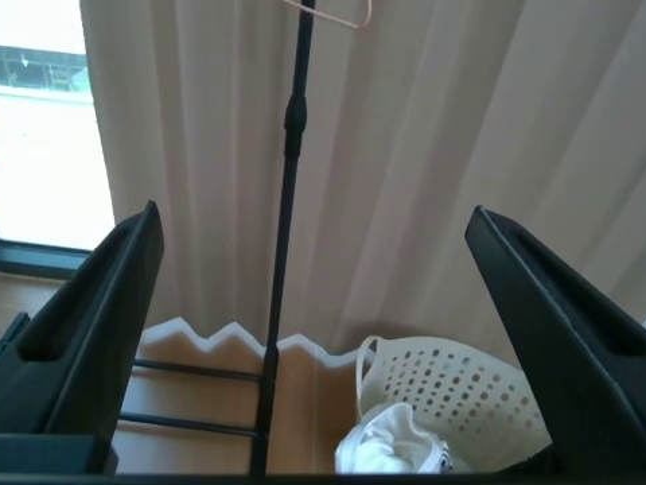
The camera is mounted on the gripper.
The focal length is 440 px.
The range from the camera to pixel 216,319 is 49.4 in.
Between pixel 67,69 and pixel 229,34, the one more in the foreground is pixel 229,34.
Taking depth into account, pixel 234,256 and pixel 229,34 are 22.1 in apart.
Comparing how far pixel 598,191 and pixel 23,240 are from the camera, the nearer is pixel 598,191.
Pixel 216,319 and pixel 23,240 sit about 30.2 in from each other.
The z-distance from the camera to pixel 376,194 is 40.0 in.
